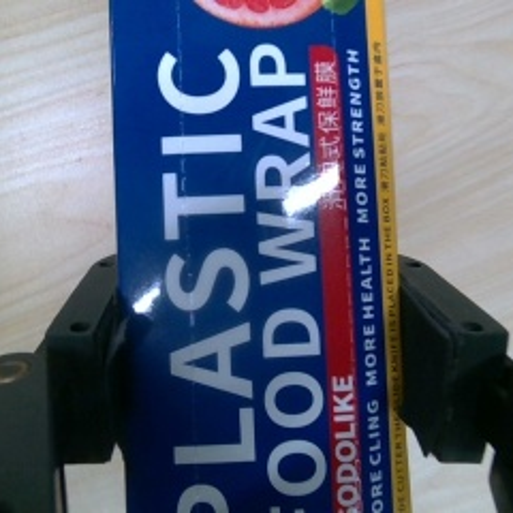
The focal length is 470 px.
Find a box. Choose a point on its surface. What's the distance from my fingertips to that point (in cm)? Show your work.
Where the fingertips would meet: at (251, 287), depth ≈ 11.4 cm
Box: at (263, 428), depth ≈ 8.2 cm
Forward = object depth − fingertip depth = 8.2 − 11.4 = -3.2 cm
Right of the fingertips ≈ 0.0 cm
Down from the fingertips ≈ 2.3 cm
Distance = √(forward² + right² + down²) = √((-3.2)² + 0.0² + 2.3²) = 3.9 cm
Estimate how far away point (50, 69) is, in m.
0.180
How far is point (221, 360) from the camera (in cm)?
8.4
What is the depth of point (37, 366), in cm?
6.9
